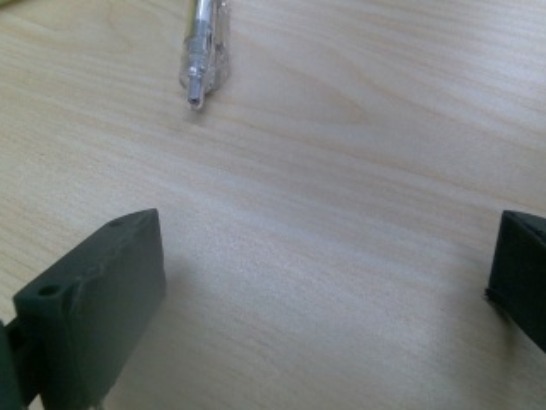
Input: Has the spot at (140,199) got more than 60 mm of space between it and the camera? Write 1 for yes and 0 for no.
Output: 1
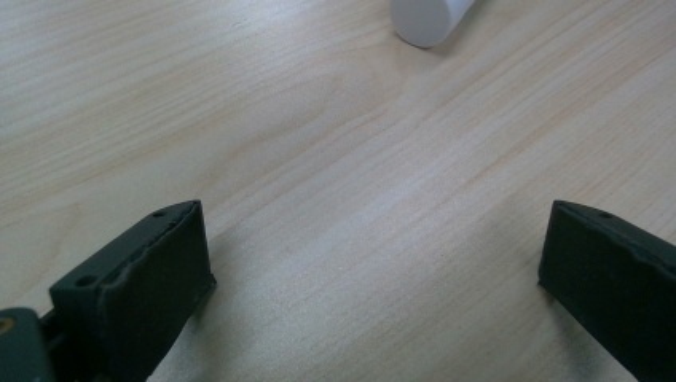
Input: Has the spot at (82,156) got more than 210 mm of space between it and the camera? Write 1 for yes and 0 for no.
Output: 0
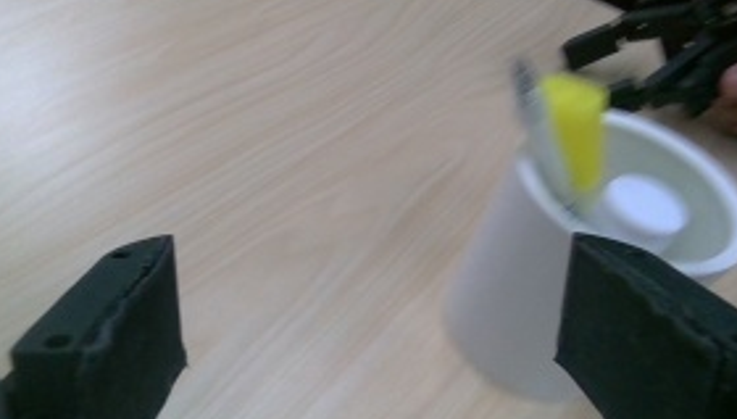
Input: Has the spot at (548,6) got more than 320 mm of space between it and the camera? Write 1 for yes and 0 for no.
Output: 1
